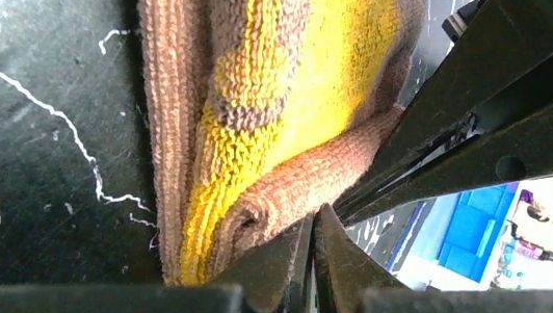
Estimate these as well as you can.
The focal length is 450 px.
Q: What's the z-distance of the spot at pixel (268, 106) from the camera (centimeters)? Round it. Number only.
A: 9
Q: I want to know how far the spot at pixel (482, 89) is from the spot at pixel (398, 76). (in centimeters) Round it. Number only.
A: 5
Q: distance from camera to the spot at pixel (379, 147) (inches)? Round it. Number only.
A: 6
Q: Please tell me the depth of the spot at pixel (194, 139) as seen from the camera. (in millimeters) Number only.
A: 92
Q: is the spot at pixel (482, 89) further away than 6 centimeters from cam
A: Yes.
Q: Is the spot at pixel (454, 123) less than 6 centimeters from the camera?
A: No.
